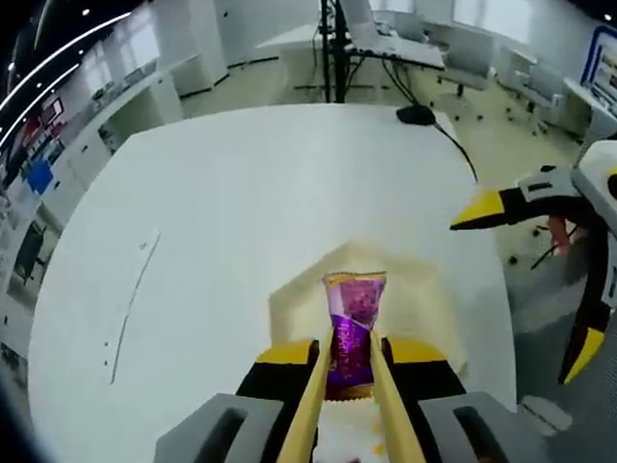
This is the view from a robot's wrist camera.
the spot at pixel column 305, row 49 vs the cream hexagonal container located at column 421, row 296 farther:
spot at pixel column 305, row 49
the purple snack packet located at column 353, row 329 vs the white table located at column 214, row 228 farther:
white table
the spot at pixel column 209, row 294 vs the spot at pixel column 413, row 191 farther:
spot at pixel column 413, row 191
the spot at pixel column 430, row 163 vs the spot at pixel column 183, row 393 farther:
spot at pixel column 430, row 163
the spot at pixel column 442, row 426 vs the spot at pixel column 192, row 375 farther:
spot at pixel column 192, row 375
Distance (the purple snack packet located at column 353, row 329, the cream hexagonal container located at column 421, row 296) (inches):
7
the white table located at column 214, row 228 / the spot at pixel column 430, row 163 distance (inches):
16
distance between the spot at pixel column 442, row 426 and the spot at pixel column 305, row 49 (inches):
84
